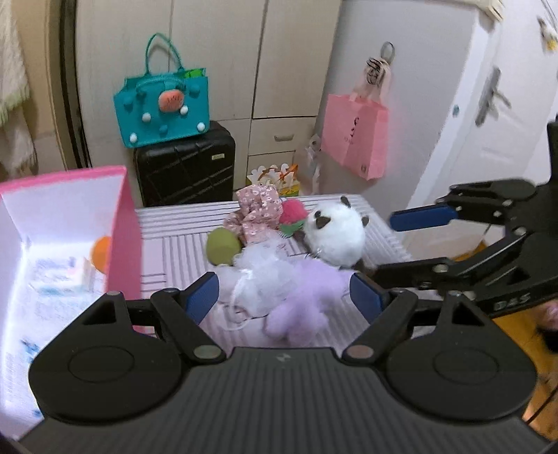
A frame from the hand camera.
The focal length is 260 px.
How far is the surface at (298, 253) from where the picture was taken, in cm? 33.0 cm
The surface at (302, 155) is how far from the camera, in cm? 122.6 cm
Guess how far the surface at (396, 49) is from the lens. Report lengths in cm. 69.4 cm
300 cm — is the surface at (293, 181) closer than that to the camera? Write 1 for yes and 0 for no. 1
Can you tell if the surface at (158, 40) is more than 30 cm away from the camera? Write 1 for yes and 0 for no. 1
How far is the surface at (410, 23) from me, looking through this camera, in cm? 60.1 cm
